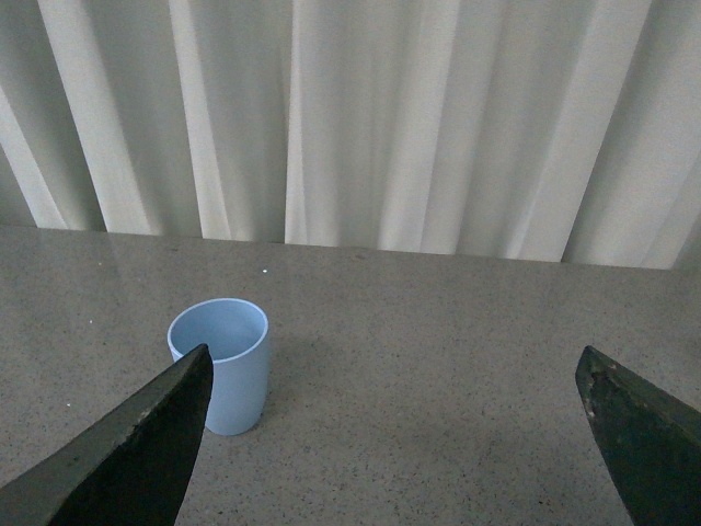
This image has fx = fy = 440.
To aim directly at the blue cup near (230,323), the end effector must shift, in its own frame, down.
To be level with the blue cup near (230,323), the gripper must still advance 24 cm.
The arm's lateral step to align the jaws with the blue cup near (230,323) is 12 cm left.
